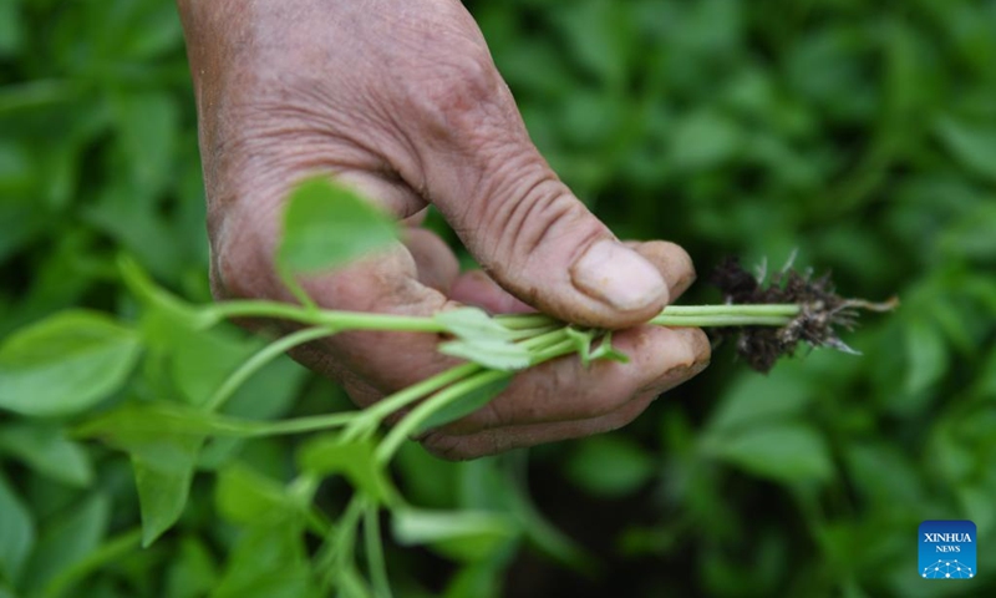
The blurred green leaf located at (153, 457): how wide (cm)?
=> The estimated width of the blurred green leaf located at (153, 457) is 1.6 cm.
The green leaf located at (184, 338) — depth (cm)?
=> The estimated depth of the green leaf located at (184, 338) from the camera is 32.7 cm.
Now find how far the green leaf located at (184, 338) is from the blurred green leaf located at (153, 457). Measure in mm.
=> Between the blurred green leaf located at (153, 457) and the green leaf located at (184, 338), the distance is 31 mm.
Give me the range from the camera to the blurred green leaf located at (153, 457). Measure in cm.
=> The estimated depth of the blurred green leaf located at (153, 457) from the camera is 34.0 cm.
